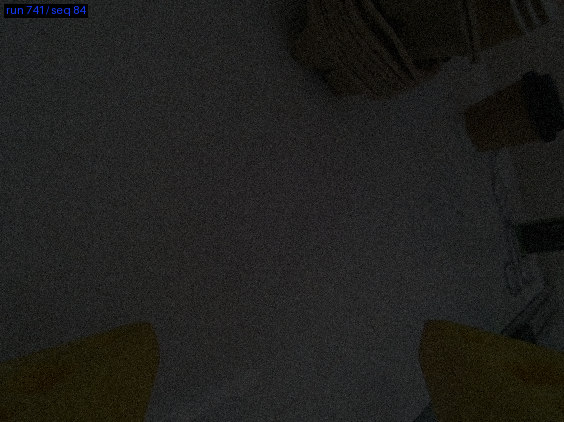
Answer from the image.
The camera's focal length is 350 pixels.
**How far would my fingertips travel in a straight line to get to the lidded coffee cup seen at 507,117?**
about 44.6 centimeters

